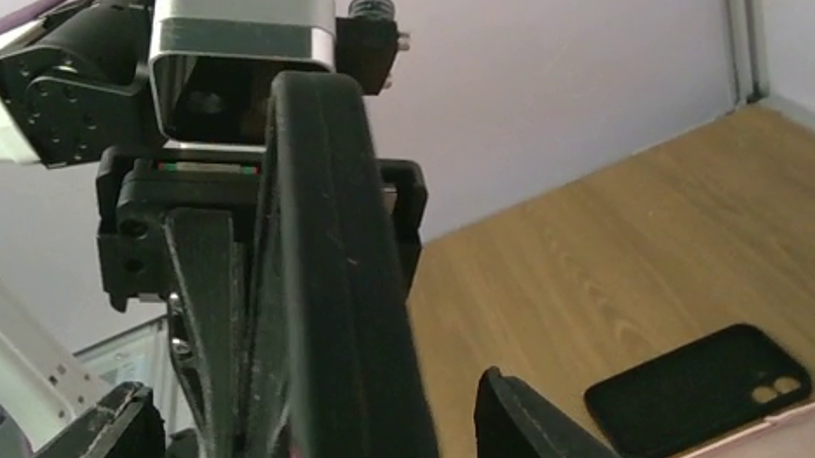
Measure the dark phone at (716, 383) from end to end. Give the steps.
True size ~ 15.2 cm
Edge pixels: (605, 432), (787, 353)
Apparent size = sqrt((787 - 605)**2 + (432 - 353)**2) = 198 px
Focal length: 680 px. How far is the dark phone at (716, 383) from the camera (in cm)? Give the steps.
Distance = focal length * true size / apparent size = 680 * 15.2 / 198 = 52.2 cm
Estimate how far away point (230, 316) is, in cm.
17.4
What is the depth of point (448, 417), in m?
0.602
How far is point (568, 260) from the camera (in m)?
0.700
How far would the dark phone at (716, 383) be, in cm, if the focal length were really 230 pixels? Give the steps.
Distance = focal length * true size / apparent size = 230 * 15.2 / 198 = 17.7 cm
